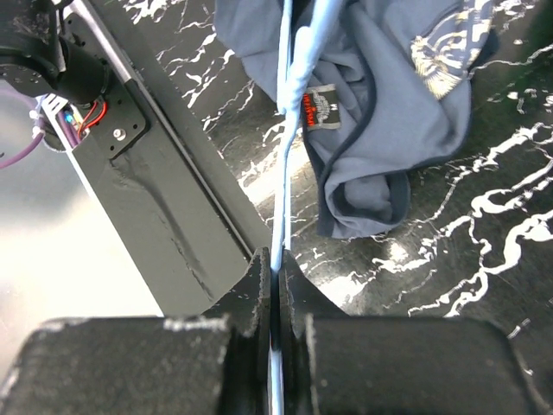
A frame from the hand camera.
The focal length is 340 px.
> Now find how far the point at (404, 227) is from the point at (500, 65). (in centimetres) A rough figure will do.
17 cm
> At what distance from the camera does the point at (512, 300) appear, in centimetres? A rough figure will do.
29 cm
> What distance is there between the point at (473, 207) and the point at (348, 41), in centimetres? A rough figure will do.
18 cm
